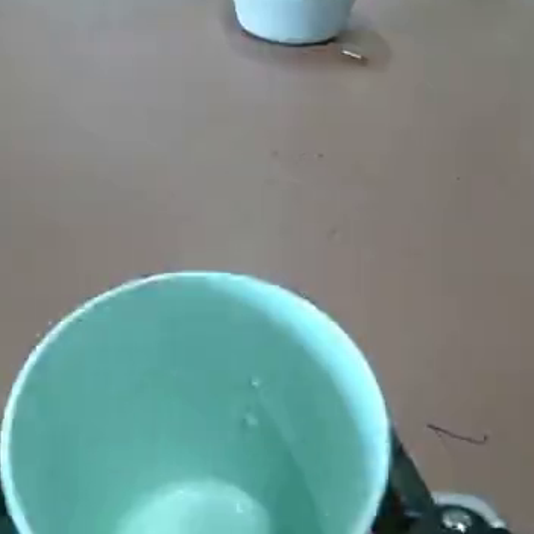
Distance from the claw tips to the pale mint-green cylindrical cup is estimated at 0.008 m.
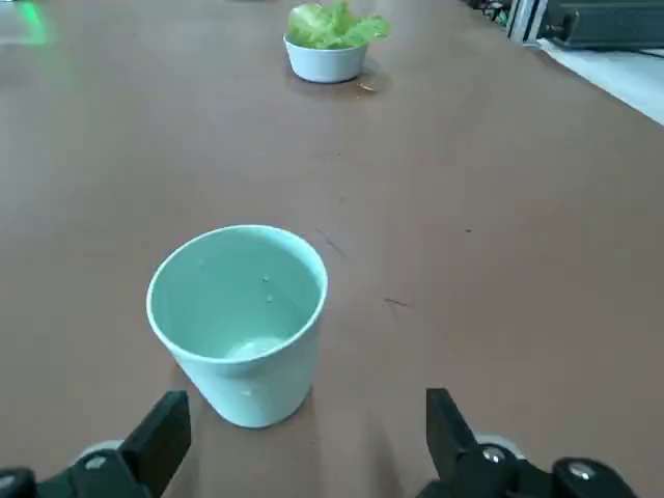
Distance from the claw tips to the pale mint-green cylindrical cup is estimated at 0.083 m.
